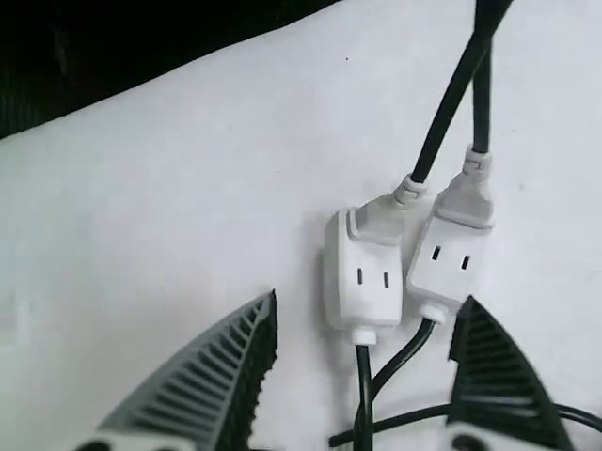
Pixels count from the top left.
camera depth of the surface at [119, 381] ... 21.0 cm.
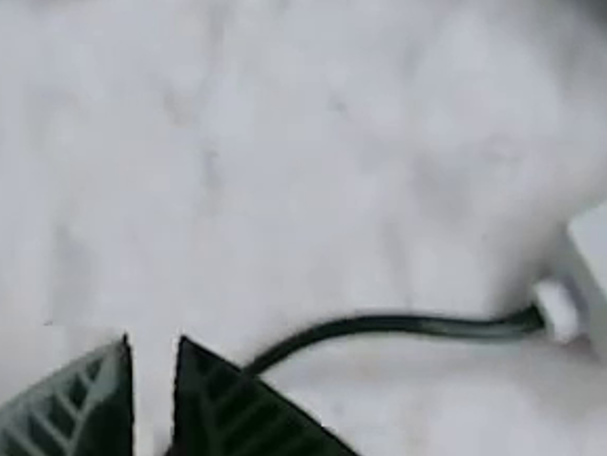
camera depth of the surface at [200, 280] ... 20.1 cm.
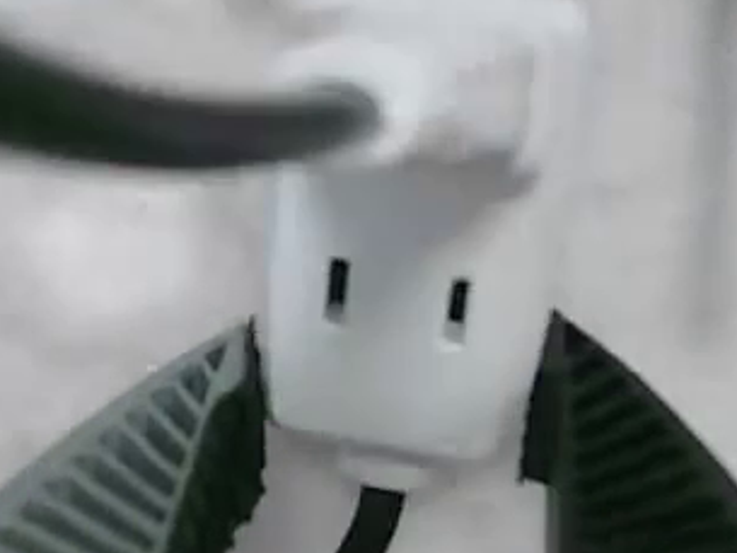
camera depth of the surface at [32, 423] ... 14.1 cm.
